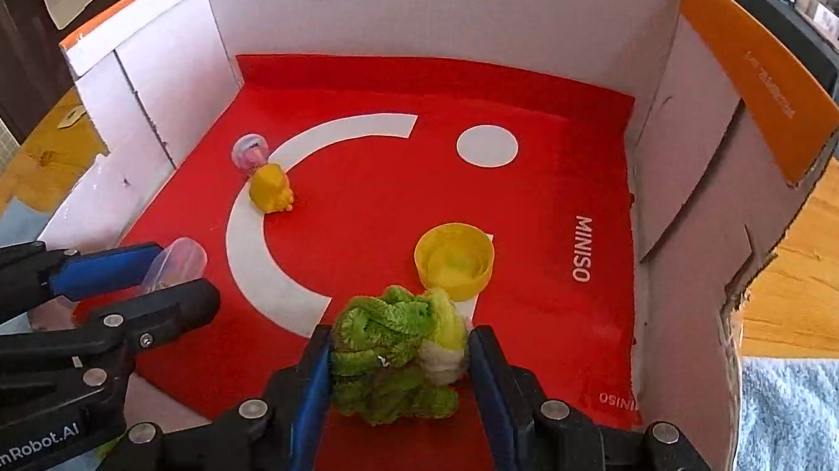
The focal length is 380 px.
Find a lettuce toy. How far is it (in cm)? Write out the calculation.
Position in the image: (398, 345)
Edges: (331, 355), (465, 355)
Size in the image = 465 - 331 = 134 px
Physical size ~ 3.9 cm
Depth = focal length * physical size / size in the image = 380 * 3.9 / 134 = 11.1 cm
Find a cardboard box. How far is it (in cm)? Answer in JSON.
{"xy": [674, 29], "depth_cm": 12.8}
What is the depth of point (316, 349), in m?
0.101
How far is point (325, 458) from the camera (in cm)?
10.9
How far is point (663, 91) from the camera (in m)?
0.149
